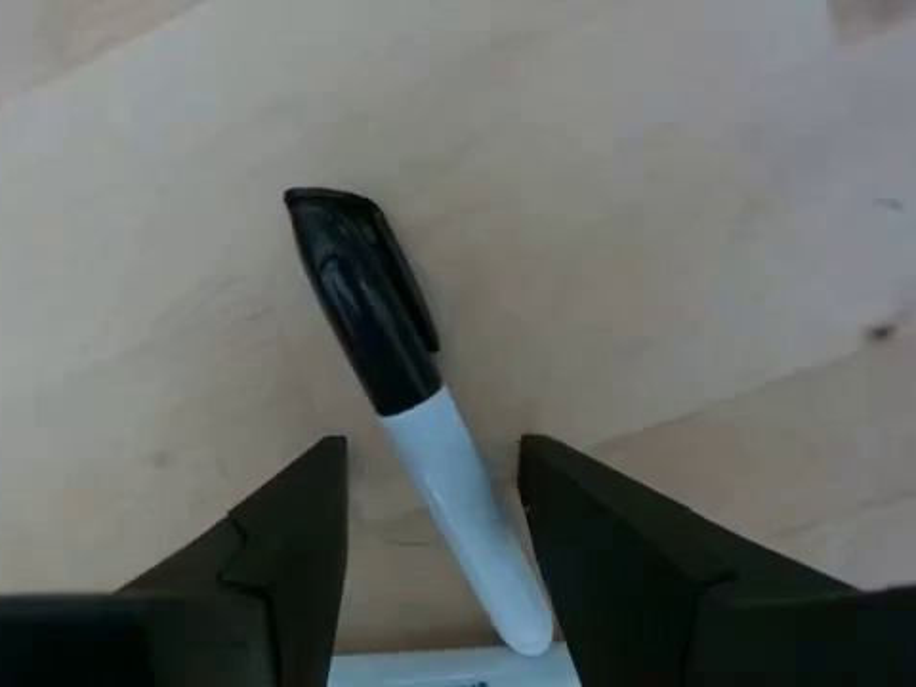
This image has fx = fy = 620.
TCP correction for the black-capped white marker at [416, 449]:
left by 0.3 centimetres, up by 0.5 centimetres
